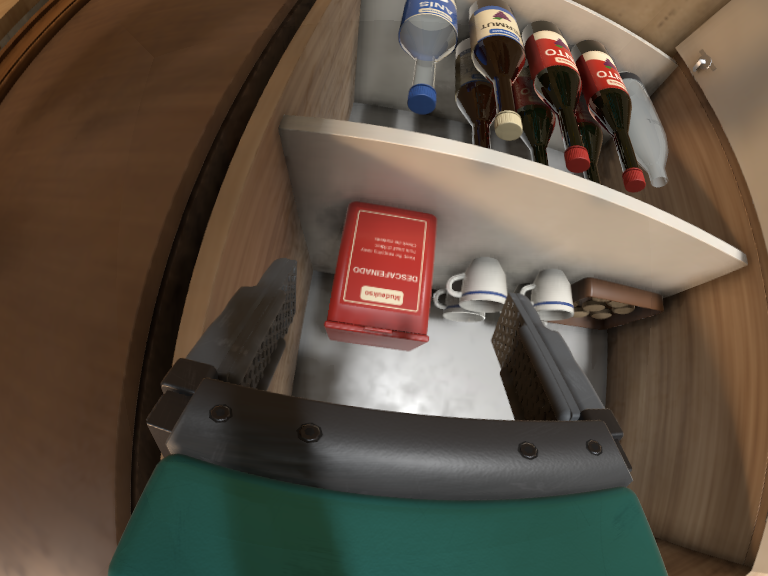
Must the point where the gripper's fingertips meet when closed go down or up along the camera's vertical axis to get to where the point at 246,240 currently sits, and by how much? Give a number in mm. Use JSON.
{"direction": "up", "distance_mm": 39}

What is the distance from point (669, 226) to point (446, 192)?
0.781ft

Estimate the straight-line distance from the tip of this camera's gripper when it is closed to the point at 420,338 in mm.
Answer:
145

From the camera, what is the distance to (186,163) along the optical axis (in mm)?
182

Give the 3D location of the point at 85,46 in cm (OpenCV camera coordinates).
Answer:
(-35.1, -28.4, 21.5)

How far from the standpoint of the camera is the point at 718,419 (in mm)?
280

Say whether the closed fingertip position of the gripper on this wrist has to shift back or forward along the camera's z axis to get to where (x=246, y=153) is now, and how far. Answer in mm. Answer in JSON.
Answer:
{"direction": "forward", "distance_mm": 47}

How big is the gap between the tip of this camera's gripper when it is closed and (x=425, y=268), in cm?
16.1

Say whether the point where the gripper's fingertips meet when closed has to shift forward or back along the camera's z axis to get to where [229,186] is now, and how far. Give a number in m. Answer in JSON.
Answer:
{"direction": "forward", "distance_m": 0.039}

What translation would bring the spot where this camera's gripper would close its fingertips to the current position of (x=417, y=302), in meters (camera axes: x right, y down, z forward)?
(0.022, 0.006, 0.147)

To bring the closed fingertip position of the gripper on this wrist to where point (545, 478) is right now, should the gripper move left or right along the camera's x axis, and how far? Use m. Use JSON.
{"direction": "right", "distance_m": 0.023}

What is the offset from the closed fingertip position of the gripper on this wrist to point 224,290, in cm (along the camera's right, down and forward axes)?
(-10.5, -0.5, 3.9)

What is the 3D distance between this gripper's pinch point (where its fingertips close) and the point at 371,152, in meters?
0.15

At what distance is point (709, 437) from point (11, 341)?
753mm

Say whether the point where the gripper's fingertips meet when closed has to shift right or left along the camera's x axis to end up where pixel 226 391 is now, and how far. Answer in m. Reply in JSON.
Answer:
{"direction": "left", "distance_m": 0.039}

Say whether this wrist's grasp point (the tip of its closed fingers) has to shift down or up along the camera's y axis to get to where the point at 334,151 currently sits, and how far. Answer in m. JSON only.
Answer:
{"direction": "up", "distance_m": 0.115}

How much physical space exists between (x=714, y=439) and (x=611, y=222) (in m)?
0.36

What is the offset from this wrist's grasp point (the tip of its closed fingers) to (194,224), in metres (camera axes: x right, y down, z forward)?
(-0.137, -0.050, 0.052)

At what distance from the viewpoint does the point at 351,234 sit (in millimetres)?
311

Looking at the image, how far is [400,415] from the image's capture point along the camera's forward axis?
0.213ft
